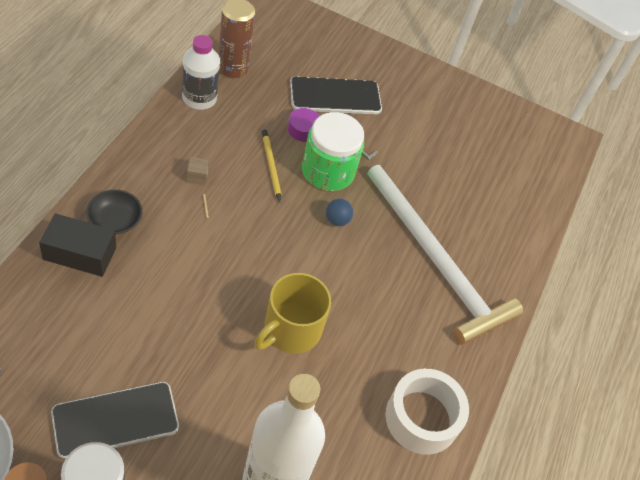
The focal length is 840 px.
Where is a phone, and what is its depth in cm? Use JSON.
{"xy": [335, 95], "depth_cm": 144.1}
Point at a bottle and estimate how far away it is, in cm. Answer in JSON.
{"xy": [200, 74], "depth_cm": 132.2}
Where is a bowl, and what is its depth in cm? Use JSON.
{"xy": [114, 210], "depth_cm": 124.4}
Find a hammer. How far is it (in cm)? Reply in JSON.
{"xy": [447, 266], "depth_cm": 125.6}
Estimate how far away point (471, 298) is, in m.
1.230
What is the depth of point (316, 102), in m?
1.425
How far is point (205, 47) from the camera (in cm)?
129.7
